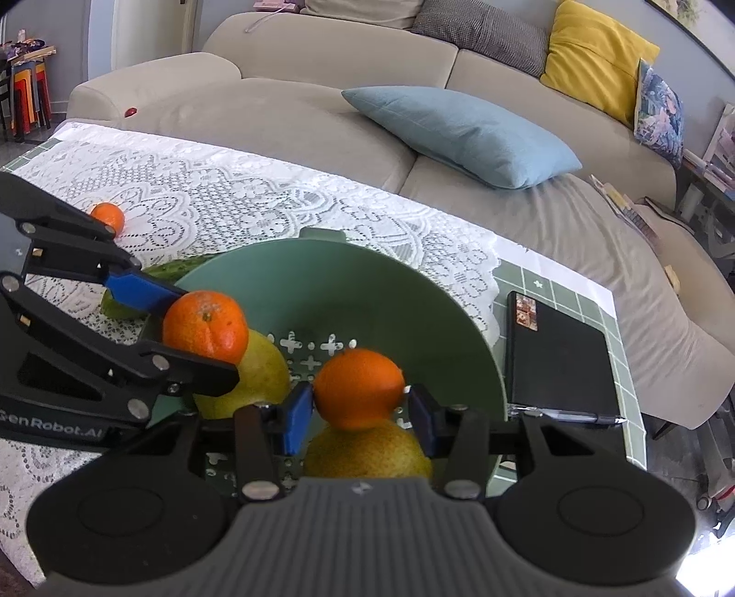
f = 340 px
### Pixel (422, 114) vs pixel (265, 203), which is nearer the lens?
pixel (265, 203)

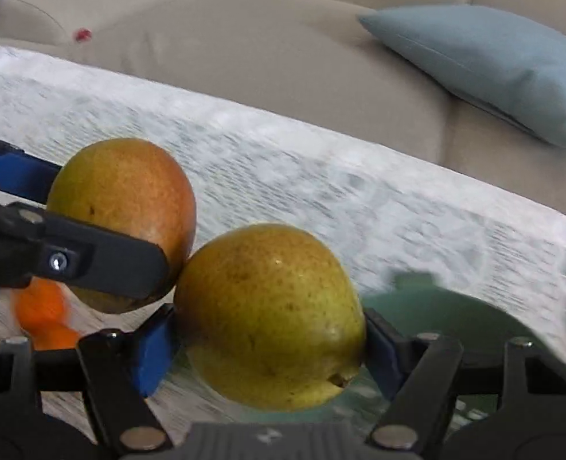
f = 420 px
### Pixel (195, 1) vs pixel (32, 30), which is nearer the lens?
pixel (32, 30)

